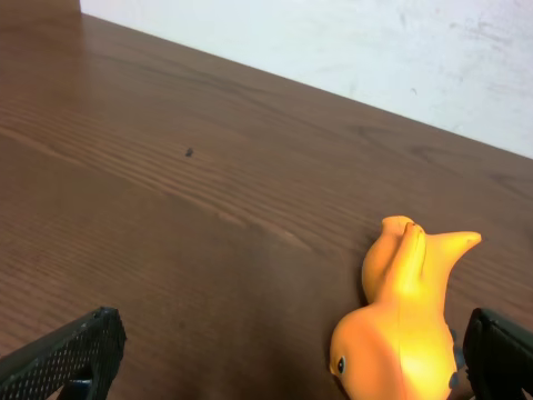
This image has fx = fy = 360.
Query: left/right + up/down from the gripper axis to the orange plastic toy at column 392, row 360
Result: right: 5.4 centimetres; down: 8.2 centimetres
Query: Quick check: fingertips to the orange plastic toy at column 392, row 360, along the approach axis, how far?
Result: approximately 5.9 centimetres
